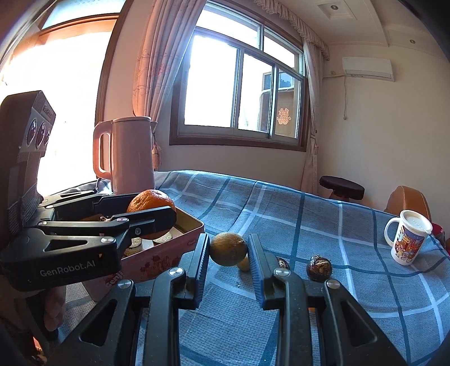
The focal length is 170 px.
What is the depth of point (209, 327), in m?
0.141
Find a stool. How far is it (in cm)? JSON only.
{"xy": [344, 189], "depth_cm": 161.7}
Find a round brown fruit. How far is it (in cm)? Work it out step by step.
Location: (227, 248)
Edges: (228, 232), (228, 266)
Apparent span = 266 - 232 = 34 px
True span ≈ 2.4 cm
Depth = focal length × true span / apparent span = 170 × 2.4 / 34 = 12.0 cm
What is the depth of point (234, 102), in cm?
143.8
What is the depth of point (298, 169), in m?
2.217
